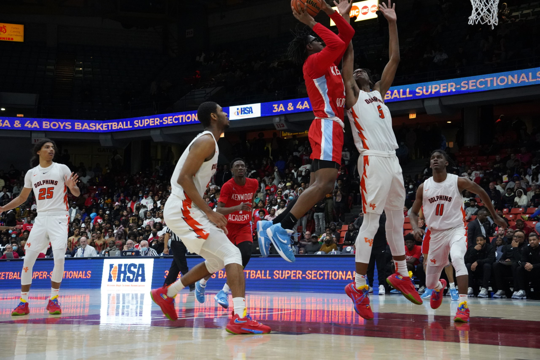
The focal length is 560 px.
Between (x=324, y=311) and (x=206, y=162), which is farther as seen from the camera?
(x=324, y=311)

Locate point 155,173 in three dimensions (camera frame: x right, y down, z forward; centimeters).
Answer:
(-525, -31, 2541)

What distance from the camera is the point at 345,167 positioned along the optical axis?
18.5 m

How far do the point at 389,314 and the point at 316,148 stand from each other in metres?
2.23

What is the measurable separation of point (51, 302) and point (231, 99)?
1702 centimetres

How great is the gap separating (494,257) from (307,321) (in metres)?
6.01

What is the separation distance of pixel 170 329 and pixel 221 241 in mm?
966

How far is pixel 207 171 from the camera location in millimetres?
4988

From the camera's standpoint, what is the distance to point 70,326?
5422 mm

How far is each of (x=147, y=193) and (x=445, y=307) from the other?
52.9 ft

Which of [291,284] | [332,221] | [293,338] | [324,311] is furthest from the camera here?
[332,221]

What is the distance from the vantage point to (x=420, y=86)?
18.3 m

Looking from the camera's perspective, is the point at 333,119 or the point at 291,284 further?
the point at 291,284

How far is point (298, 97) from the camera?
68.7 ft

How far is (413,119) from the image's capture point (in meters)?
24.4

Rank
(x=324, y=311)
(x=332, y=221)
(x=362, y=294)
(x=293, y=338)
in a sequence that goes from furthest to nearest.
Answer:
(x=332, y=221) > (x=324, y=311) > (x=362, y=294) > (x=293, y=338)

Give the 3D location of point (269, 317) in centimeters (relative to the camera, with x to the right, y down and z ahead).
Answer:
(-1, 153, 619)

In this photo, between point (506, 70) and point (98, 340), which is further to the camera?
point (506, 70)

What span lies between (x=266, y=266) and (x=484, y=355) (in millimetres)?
9277

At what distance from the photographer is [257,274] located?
42.1 feet

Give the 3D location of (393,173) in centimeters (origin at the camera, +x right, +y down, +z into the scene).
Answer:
(124, -6, 557)

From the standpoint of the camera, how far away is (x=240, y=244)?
792cm

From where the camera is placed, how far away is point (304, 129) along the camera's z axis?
74.1 feet
